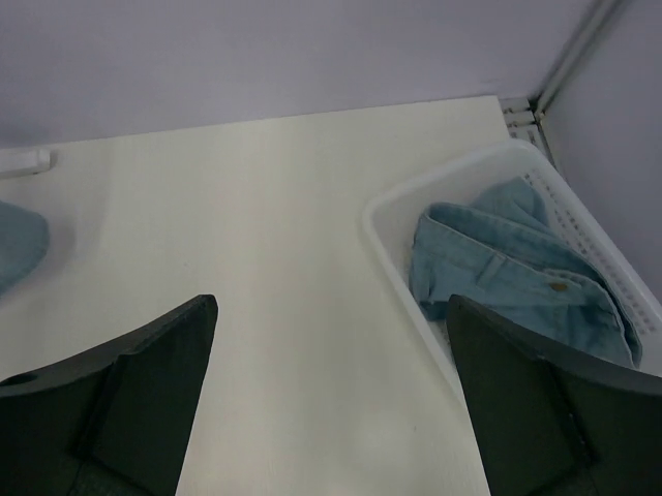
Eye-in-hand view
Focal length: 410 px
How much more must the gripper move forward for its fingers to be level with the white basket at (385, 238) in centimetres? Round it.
28 cm
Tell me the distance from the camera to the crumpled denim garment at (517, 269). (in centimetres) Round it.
47 cm
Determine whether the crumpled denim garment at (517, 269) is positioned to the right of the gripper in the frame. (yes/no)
yes
